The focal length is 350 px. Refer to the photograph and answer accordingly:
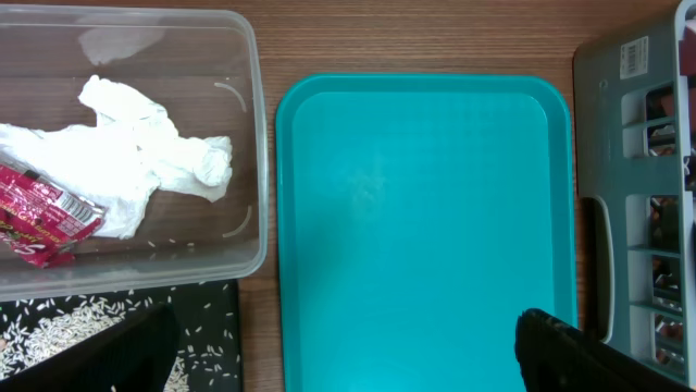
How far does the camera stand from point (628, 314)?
336 mm

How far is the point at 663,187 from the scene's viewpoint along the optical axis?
0.303 metres

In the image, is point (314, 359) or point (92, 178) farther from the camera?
point (314, 359)

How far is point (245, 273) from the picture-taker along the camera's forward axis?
24.2cm

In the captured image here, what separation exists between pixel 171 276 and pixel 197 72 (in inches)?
7.50

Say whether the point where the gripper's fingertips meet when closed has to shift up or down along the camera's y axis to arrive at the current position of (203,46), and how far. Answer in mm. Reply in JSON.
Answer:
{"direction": "up", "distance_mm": 156}

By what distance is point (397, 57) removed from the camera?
36.0 cm

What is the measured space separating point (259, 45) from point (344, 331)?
291 millimetres

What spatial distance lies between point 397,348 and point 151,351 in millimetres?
310

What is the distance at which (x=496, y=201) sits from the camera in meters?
0.371

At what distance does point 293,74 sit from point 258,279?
20.1 centimetres

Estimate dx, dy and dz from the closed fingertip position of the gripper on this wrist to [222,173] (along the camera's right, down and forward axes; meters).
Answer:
(-0.111, -0.055, 0.217)

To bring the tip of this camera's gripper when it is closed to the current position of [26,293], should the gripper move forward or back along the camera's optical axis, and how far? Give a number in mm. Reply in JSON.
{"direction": "forward", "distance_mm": 127}

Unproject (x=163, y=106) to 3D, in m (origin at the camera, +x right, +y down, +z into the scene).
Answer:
(-0.172, -0.085, 0.326)

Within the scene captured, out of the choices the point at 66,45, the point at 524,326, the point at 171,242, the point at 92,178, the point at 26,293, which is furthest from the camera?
the point at 171,242

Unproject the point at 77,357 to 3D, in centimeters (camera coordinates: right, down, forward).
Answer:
(-4.9, 2.9, 6.3)

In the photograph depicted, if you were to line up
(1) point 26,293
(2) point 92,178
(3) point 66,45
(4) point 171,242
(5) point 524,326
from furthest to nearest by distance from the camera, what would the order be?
(4) point 171,242 → (2) point 92,178 → (3) point 66,45 → (1) point 26,293 → (5) point 524,326

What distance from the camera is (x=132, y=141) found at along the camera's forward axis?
30.1 cm

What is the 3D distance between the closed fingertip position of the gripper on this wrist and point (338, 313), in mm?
264

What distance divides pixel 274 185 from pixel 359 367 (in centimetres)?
19.8

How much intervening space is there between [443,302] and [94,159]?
34.8 cm

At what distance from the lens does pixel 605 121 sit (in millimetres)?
354

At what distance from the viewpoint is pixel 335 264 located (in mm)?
347

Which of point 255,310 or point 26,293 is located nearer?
point 26,293

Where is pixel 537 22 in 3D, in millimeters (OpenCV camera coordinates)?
(207, -192, 384)

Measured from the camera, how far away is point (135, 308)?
1.047ft

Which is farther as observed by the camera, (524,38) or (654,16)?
(524,38)
